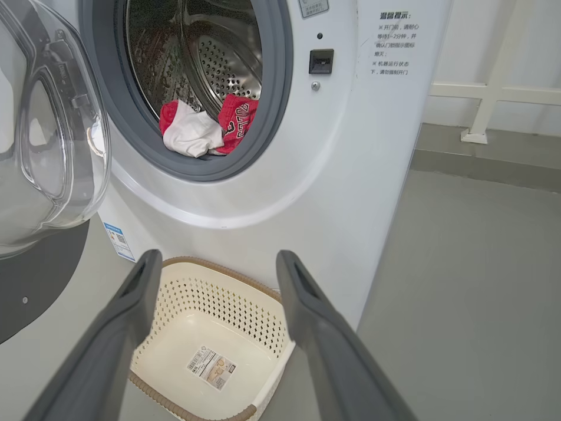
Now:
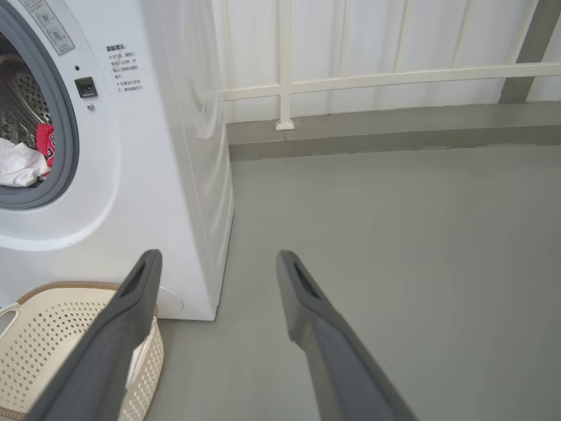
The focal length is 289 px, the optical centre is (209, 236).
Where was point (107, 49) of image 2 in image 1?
[381, 16]
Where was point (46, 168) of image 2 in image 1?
[220, 142]
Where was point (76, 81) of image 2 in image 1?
[312, 52]
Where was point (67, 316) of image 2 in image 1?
[192, 291]
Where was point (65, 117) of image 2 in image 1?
[278, 92]
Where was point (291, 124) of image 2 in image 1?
[484, 138]
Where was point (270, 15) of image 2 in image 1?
out of view
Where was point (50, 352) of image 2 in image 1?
[169, 319]
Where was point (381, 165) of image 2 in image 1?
out of view
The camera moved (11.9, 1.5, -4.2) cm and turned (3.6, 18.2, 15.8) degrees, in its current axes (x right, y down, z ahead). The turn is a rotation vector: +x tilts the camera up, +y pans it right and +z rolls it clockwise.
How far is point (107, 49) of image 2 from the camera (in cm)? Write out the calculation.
Match in image 1: (381, 16)
Lens distortion: too large to triangulate
Depth ≈ 30.3 cm
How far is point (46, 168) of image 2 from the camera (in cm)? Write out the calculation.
Match in image 1: (220, 142)
Lens distortion: small
With the camera's turn undone = (220, 142) rotated by (-3.6, -18.2, -15.8) degrees = (103, 171)
Parallax in x = 103 - 46 = 57 px
Pixels from centre = 103 - 209 = -106 px
Depth = (focal length · move right - pixels from centre · move ahead) / parallax = (289 · 11.9 - (-106) · (-4.2)) / 57 = (3439.1 - 445.2) / 57 = 2993.9 / 57 = 52.5 cm
